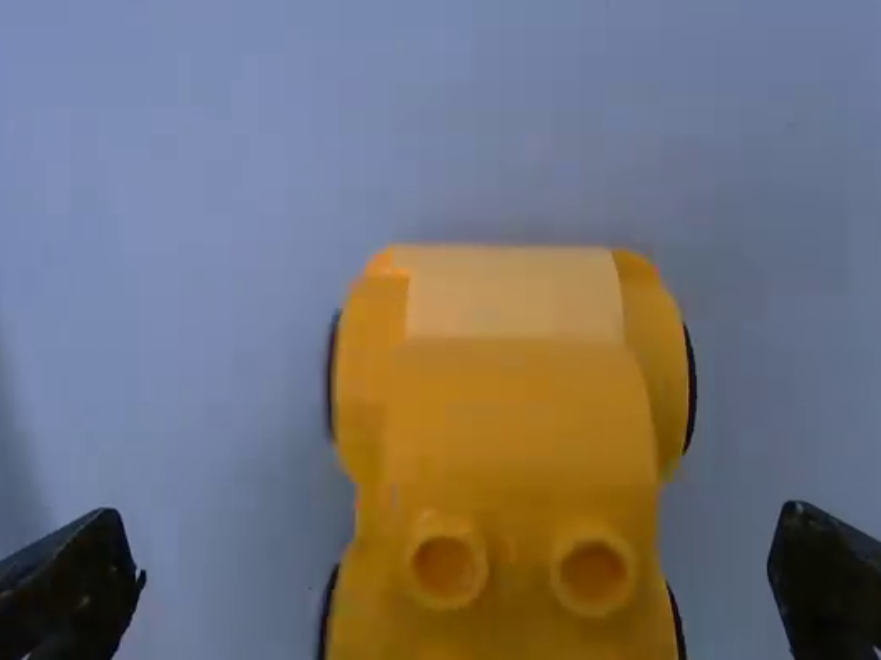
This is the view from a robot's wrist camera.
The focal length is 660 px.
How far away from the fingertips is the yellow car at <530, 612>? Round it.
It measures 2 centimeters.
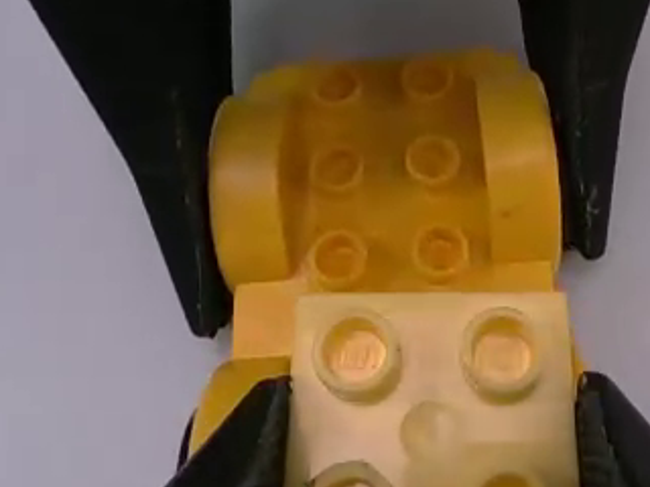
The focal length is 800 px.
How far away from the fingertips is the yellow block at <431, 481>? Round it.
It measures 1 centimeter.
